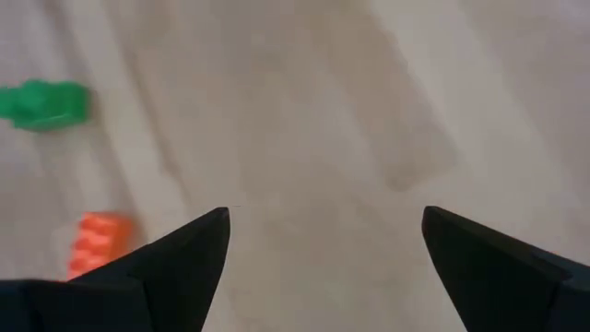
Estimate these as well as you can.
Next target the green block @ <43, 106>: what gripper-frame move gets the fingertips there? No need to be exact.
Left by 21cm, then up by 2cm, then forward by 14cm

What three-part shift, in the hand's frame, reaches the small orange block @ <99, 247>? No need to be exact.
Left by 16cm, then down by 8cm, then forward by 9cm

